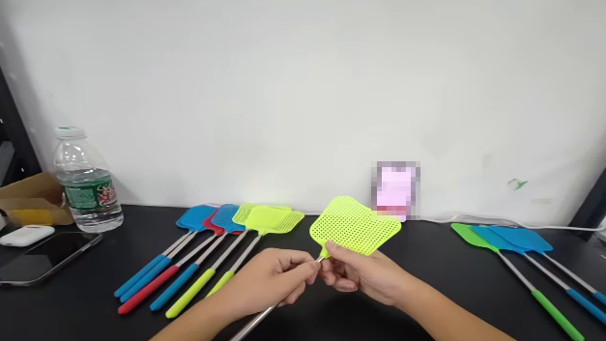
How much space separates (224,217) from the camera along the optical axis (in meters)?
0.608

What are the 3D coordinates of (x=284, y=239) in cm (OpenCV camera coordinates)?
(-3.1, 16.0, 53.7)

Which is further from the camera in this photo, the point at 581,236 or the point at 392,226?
the point at 581,236

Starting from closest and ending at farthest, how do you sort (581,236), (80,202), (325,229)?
(325,229) < (80,202) < (581,236)

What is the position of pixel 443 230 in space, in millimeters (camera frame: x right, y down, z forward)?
(294, 167, 605)

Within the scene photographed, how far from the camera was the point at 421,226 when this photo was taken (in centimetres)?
63.2

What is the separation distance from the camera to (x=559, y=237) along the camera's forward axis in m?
0.591

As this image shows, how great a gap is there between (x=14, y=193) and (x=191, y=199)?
0.261 meters

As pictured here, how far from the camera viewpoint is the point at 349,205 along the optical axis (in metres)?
0.413

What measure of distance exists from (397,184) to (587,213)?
444 millimetres

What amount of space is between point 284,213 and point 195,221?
0.535ft

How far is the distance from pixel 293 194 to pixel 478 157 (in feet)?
1.270

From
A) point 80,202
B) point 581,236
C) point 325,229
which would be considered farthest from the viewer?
point 581,236

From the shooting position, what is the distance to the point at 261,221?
593 mm

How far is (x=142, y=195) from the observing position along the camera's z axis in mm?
682

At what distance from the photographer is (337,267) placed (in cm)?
38.7

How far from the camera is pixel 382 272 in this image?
330 mm

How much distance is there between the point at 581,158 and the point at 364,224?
53.3 centimetres

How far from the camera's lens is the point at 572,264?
47.7 centimetres

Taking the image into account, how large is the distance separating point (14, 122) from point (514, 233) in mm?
980

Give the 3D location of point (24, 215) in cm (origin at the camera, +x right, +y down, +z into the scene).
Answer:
(-45.8, 10.2, 57.7)
